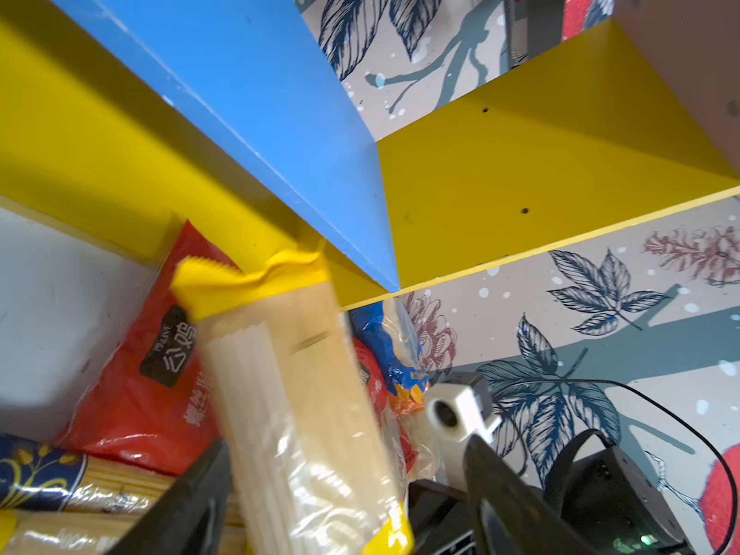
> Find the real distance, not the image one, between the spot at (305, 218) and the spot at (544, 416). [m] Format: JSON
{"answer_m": 0.715}
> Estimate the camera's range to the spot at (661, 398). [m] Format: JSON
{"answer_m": 0.628}
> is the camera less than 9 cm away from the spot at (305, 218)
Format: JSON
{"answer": false}
